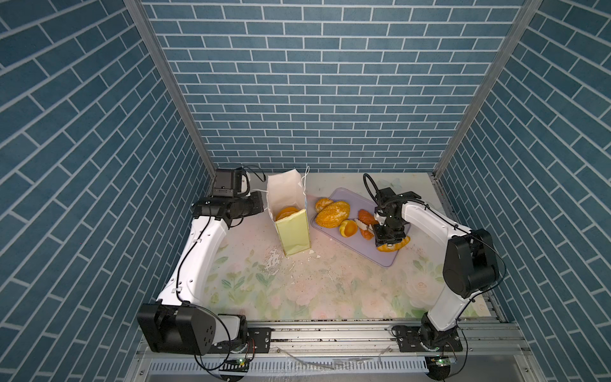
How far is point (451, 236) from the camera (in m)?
0.511
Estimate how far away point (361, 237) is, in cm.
99.5
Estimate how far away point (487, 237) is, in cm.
49.6
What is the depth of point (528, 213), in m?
0.736
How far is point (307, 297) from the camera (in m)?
0.845
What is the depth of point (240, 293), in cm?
85.5
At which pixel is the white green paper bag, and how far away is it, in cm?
(286, 189), 93.2 cm
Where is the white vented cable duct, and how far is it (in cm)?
(260, 366), 71.2 cm
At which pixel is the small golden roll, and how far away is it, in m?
(320, 204), 1.043 m
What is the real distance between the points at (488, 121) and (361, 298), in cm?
84.0
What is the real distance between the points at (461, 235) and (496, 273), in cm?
10.5
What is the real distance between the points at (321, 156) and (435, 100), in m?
0.560
